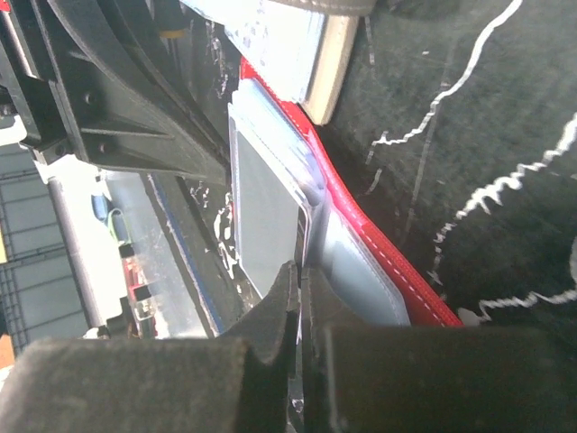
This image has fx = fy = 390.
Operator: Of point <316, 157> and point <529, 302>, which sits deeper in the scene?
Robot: point <316, 157>
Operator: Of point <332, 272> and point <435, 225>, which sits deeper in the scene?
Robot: point <332, 272>
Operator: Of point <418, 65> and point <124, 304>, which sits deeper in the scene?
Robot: point <124, 304>
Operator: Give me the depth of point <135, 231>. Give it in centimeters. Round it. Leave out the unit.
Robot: 72
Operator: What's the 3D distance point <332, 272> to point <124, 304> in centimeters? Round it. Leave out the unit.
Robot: 108
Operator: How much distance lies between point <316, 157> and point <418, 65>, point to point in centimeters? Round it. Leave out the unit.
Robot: 5
